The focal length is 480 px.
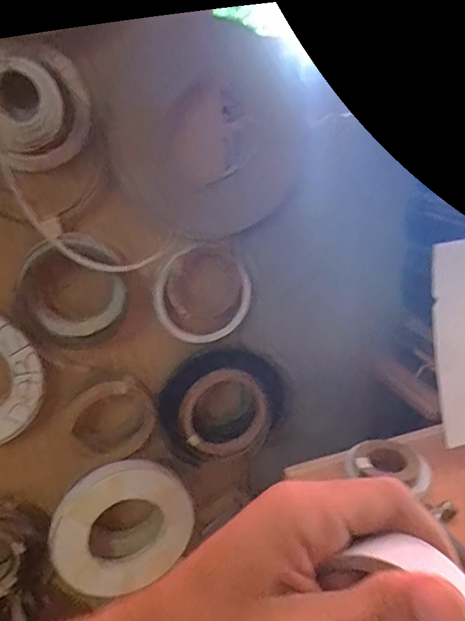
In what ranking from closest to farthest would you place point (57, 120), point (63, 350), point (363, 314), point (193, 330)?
point (57, 120), point (63, 350), point (193, 330), point (363, 314)

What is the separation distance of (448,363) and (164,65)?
0.71 m

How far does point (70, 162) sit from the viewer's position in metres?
0.83

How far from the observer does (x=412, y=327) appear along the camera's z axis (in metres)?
1.09

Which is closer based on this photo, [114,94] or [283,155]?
[114,94]

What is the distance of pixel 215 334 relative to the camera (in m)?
0.98

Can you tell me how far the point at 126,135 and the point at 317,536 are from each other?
0.79m

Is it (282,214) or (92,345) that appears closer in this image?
(92,345)

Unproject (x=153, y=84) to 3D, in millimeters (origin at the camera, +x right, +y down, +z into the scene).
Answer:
(-137, -393, 844)

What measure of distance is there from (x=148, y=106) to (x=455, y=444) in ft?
2.60

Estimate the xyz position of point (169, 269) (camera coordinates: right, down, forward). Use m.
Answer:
(-0.120, -0.078, 0.921)

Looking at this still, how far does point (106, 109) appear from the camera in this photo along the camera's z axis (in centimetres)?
80.7

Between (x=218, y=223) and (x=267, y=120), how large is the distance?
222mm

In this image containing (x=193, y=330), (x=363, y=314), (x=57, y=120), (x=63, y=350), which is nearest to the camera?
(x=57, y=120)

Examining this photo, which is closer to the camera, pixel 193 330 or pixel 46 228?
pixel 46 228

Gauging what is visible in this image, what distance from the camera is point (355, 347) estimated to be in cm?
109.2

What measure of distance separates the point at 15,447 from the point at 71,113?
601 millimetres

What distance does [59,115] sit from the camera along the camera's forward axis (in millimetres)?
764

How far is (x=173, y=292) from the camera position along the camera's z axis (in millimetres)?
934

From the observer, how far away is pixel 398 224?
1.07 meters

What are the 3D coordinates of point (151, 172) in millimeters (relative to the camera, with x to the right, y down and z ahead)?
(-147, -250, 876)

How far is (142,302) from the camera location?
0.91 metres

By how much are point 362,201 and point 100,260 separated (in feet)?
1.87
